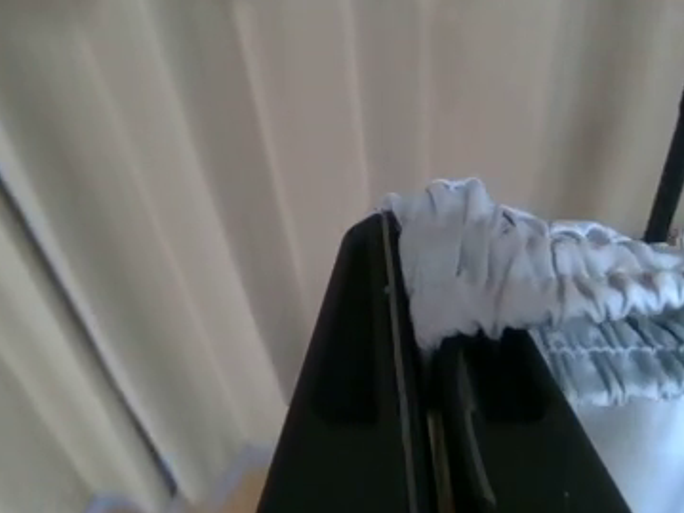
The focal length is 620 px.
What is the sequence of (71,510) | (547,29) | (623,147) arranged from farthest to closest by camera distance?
(71,510), (623,147), (547,29)

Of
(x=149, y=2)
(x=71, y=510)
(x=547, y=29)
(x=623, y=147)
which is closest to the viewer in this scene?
(x=149, y=2)

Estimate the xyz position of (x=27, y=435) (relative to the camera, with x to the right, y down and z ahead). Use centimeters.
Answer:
(-47.3, 27.0, 93.3)

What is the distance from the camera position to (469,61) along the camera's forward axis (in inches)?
28.67

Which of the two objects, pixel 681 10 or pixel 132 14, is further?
pixel 681 10

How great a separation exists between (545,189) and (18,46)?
0.651m

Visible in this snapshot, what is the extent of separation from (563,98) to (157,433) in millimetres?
747

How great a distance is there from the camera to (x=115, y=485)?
104.0 cm

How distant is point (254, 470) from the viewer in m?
1.127

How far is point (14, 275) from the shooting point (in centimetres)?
71.8

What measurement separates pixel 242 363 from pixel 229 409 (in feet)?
0.483

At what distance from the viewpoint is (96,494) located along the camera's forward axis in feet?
3.548

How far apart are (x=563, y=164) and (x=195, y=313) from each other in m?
0.550

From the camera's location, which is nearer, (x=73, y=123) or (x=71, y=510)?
(x=73, y=123)

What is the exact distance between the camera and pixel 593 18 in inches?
27.94

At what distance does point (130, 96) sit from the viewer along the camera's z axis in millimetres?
654

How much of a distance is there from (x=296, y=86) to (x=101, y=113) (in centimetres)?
21.1

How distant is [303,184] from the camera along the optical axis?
2.559ft

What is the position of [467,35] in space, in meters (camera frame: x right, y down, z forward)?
(0.144, -0.254, 0.707)

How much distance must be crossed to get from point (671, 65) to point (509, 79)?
0.237 m

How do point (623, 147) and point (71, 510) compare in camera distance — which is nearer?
point (623, 147)

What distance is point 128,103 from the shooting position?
662 millimetres

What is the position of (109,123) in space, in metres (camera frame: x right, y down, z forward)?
(-0.254, -0.146, 0.680)
